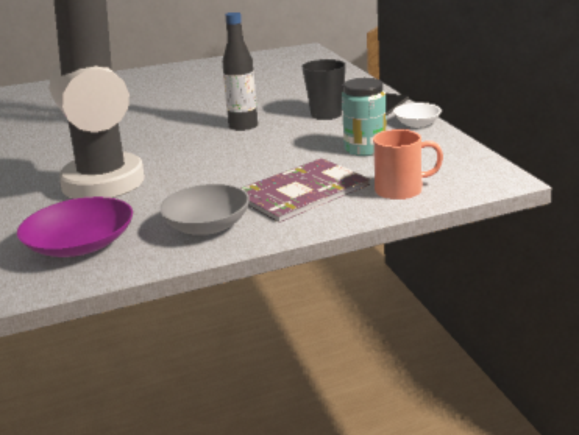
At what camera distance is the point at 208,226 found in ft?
3.66

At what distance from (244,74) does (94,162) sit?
14.08 inches

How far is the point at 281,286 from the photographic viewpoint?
8.125 feet

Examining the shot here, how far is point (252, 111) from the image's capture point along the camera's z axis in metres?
1.53

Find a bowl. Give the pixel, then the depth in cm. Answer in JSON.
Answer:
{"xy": [417, 114], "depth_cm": 153.2}

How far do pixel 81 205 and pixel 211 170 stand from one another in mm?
244

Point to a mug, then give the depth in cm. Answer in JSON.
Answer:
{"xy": [401, 162], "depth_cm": 118.3}

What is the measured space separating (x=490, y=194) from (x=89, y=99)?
0.65m

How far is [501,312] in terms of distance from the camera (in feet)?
6.11

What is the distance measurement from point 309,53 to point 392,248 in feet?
2.41

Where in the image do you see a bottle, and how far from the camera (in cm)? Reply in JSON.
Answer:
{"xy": [239, 78], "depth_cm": 149.1}

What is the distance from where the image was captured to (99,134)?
1272 millimetres

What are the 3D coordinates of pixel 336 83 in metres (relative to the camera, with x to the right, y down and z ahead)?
(0.093, -0.268, 1.522)

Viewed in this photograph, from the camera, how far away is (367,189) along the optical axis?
125.5cm

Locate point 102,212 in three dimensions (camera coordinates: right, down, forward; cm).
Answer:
(-28.5, -0.9, 121.3)

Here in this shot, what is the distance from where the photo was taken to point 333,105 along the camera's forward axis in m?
1.54

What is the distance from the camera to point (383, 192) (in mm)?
1220
